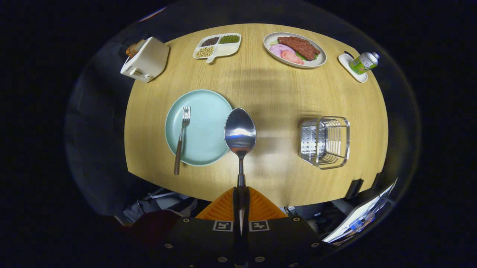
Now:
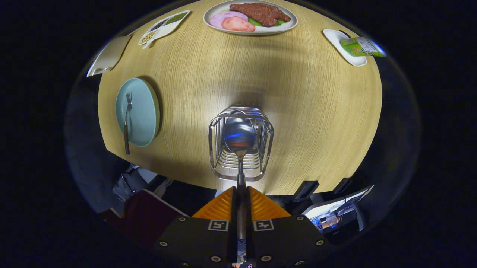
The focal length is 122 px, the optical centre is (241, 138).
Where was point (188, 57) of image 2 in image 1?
[259, 81]
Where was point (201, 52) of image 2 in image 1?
[271, 79]
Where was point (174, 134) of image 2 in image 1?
hidden
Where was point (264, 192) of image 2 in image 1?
[325, 201]
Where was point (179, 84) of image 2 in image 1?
[255, 103]
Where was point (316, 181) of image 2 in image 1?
[360, 180]
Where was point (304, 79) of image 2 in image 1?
[340, 100]
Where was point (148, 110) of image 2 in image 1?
[217, 125]
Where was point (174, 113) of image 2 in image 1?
hidden
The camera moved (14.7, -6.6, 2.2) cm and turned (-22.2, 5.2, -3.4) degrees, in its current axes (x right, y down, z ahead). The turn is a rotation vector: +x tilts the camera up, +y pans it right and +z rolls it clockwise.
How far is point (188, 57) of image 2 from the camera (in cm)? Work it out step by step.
Same point in image 1: (259, 81)
Lens distortion: too large to triangulate
Depth by eye ≈ 17.6 cm
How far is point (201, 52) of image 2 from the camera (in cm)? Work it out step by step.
Same point in image 1: (271, 79)
Lens distortion: too large to triangulate
Depth by eye ≈ 17.2 cm
